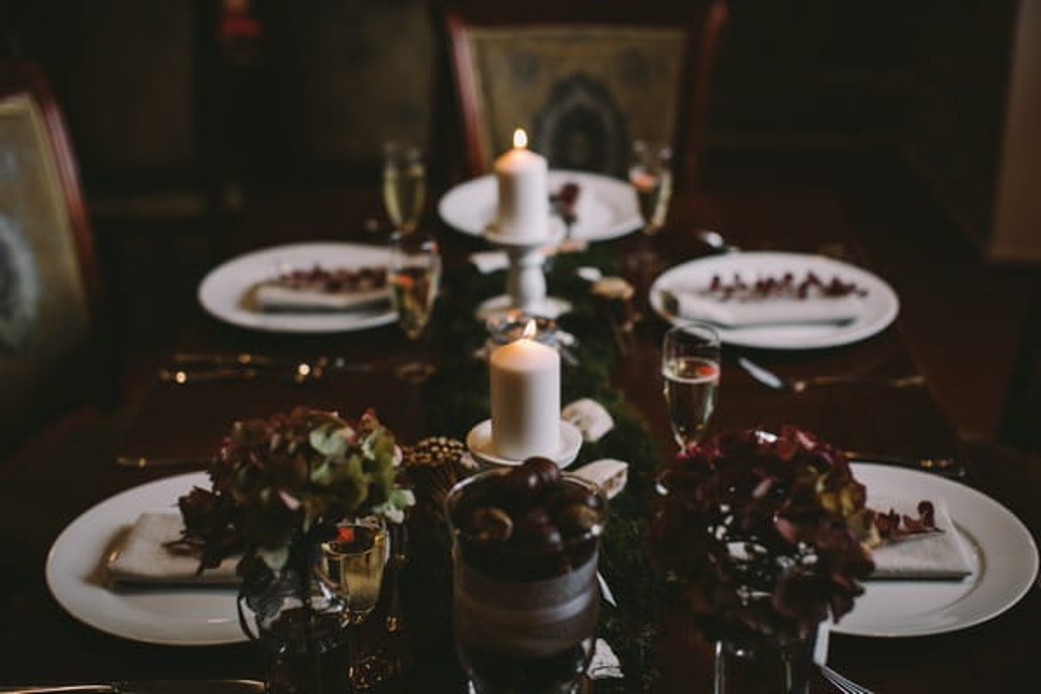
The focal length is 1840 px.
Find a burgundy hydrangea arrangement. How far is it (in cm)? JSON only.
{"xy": [292, 486], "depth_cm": 137.4}
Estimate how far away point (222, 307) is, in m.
2.087
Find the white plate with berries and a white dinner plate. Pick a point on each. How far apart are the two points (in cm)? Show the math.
White plate with berries: at (778, 299), depth ≈ 207.2 cm
White dinner plate: at (776, 268), depth ≈ 219.3 cm
Gap across the image ≈ 4.3 cm
Depth gap = 219.3 - 207.2 = 12.1 cm
Distance = √(gap across the image² + depth gap²) = √(4.3² + 12.1²) = 12.8 cm
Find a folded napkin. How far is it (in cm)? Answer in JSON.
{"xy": [760, 309], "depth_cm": 202.8}
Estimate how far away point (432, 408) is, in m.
1.851
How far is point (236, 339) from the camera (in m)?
2.040
